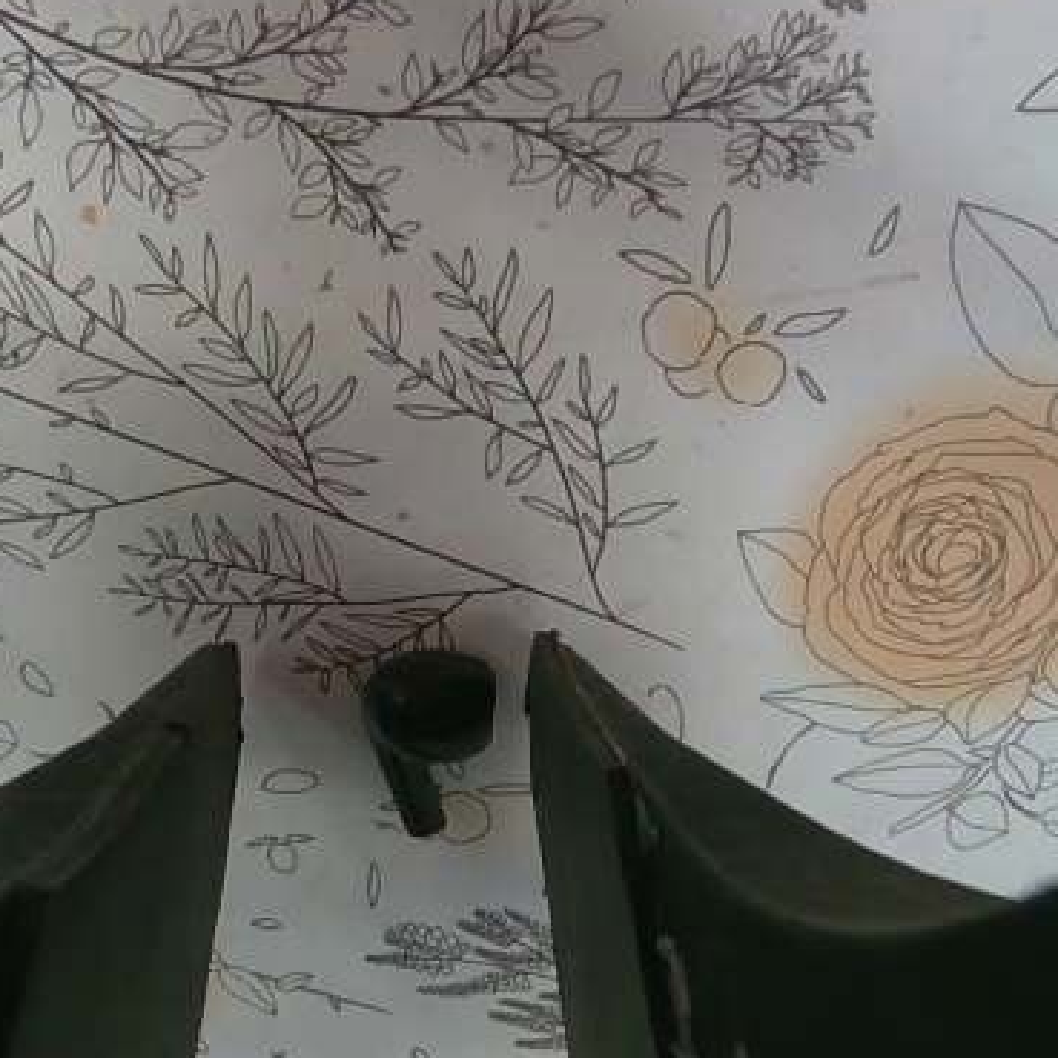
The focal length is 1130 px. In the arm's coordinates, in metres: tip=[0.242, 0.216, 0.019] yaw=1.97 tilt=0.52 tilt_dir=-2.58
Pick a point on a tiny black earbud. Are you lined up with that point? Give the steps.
Tiny black earbud: pixel (428, 701)
Spot straight below the gripper: (383, 670)
Offset right in the image ~ 0.006 m
Offset up in the image ~ -0.004 m
Image right, in the arm's axes = (cos(yaw), sin(yaw)) = (cos(1.97), sin(1.97)) = (-0.389, 0.921)
Image up, in the arm's axes = (-sin(yaw), cos(yaw)) = (-0.921, -0.389)
Move = offset right * image right + offset up * image up = 0.006 * (-0.389, 0.921) + (-0.004) * (-0.921, -0.389) = (0.001, 0.007) m
New position = tip + move = (0.242, 0.216) + (0.001, 0.007) = (0.243, 0.223) m
Length of the move = sqrt(0.001**2 + 0.007**2) = 0.007 m
Lined up (within 0.02 m)? 0.007 < 0.02, so yes
